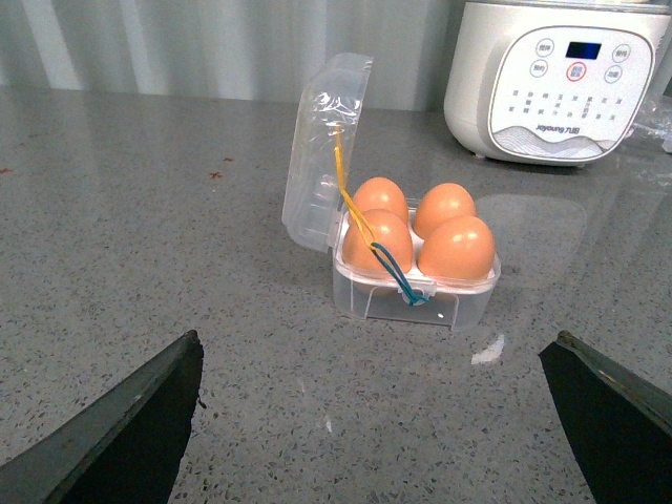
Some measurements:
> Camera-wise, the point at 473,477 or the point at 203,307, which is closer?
The point at 473,477.
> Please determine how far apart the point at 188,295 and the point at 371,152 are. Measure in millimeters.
326 mm.
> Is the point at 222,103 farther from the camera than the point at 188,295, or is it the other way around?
The point at 222,103.
